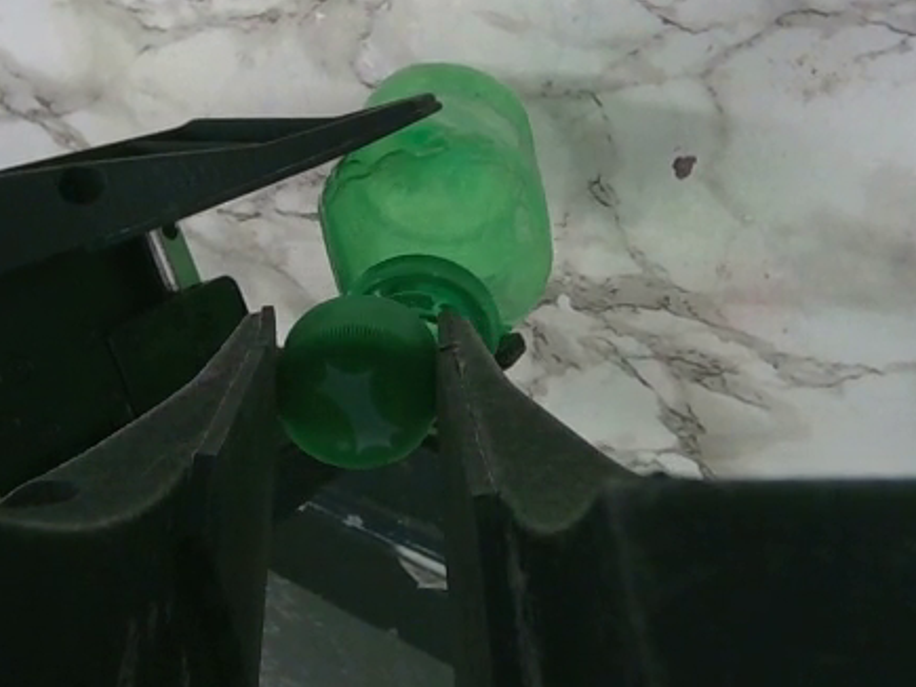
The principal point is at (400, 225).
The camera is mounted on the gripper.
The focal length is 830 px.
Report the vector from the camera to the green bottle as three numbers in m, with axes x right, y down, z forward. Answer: [0.007, -0.003, 0.191]
